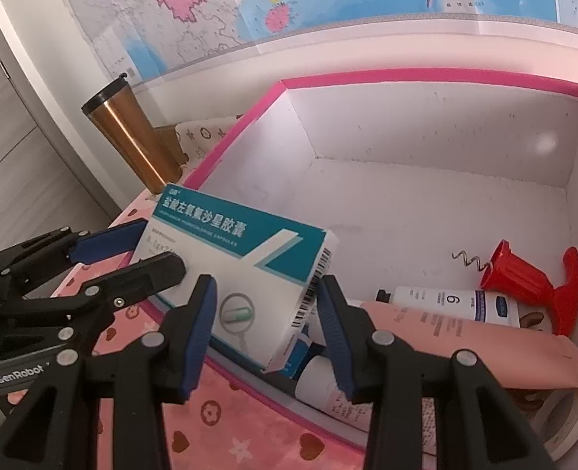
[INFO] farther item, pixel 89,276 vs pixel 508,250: pixel 89,276
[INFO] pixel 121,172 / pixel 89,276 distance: 92.0 centimeters
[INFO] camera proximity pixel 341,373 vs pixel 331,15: pixel 341,373
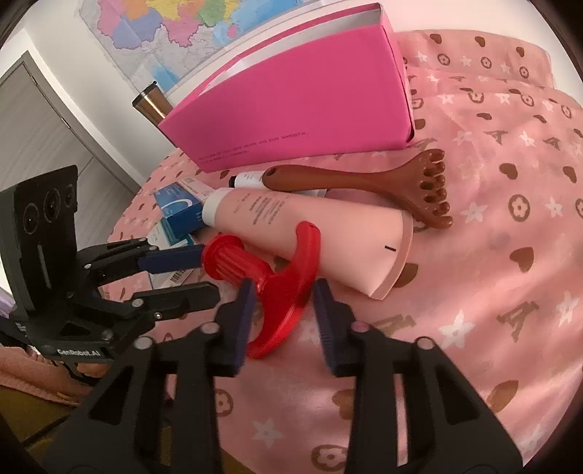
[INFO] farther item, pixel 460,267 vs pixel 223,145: pixel 223,145
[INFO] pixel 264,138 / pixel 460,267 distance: 20.1 centimeters
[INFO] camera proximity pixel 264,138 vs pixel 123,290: pixel 264,138
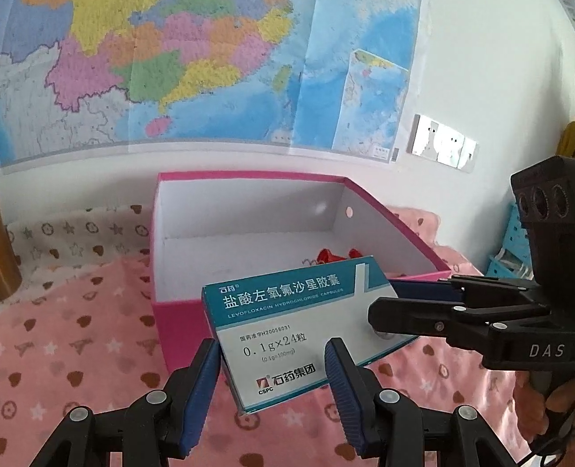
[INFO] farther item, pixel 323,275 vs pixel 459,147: pixel 459,147
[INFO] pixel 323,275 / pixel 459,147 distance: 58.3 centimeters
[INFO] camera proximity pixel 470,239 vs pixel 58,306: pixel 58,306
